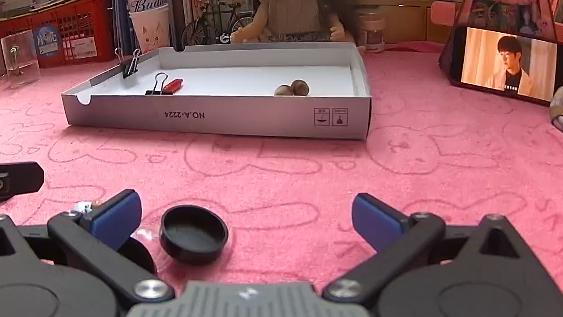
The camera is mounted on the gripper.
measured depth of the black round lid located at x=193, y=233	15.3 cm
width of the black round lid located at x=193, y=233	3.3 cm
